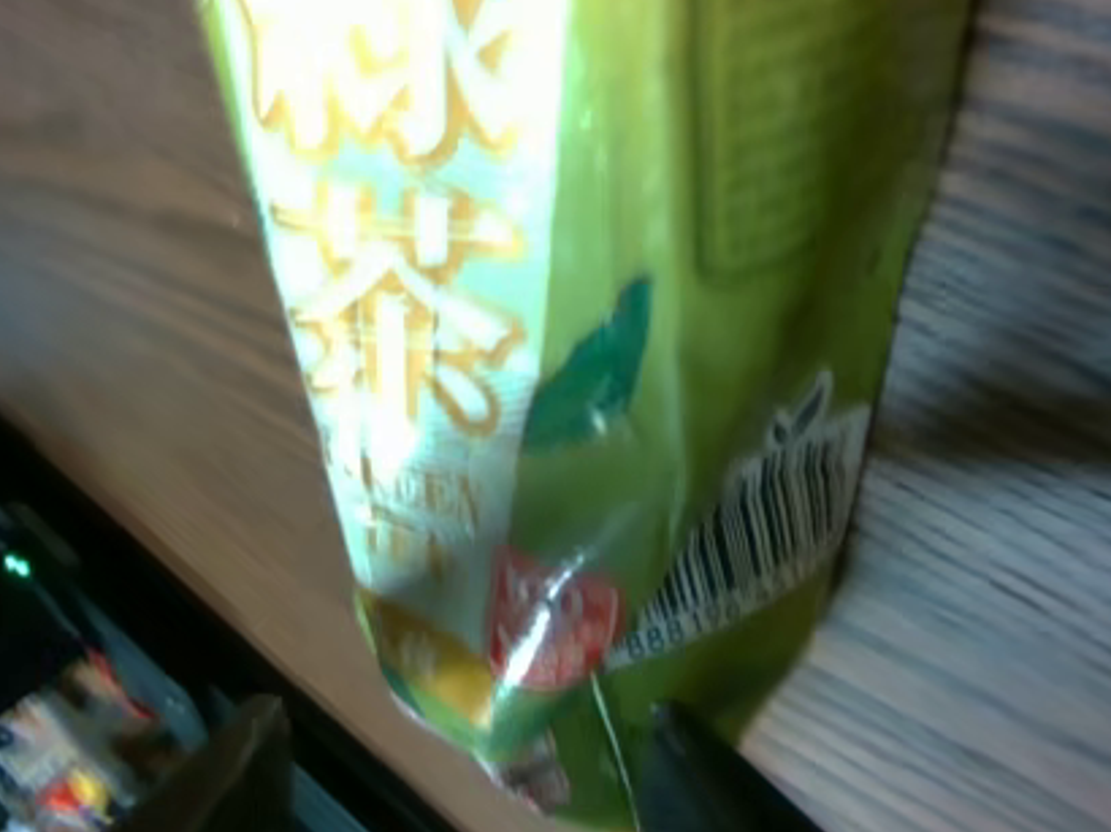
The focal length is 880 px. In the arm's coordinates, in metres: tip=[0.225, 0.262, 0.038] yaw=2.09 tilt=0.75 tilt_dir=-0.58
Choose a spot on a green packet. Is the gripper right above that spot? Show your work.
Green packet: pixel (592, 136)
Spot straight below the gripper: (689, 487)
Offset right in the picture ≈ 0.001 m
Offset up in the picture ≈ 0.065 m
Picture right, in the arm's axes = (cos(yaw), sin(yaw)) = (cos(2.09), sin(2.09)) = (-0.496, 0.868)
Picture up, in the arm's axes = (-sin(yaw), cos(yaw)) = (-0.868, -0.496)
Move = offset right × picture right + offset up × picture up = 0.001 × (-0.496, 0.868) + 0.065 × (-0.868, -0.496) = (-0.057, -0.031) m
New position = tip + move = (0.225, 0.262) + (-0.057, -0.031) = (0.168, 0.231) m
Length of the move = √((-0.057)² + (-0.031)²) = 0.065 m
Lined up (within 0.02 m)? 0.065 ≥ 0.02, so no
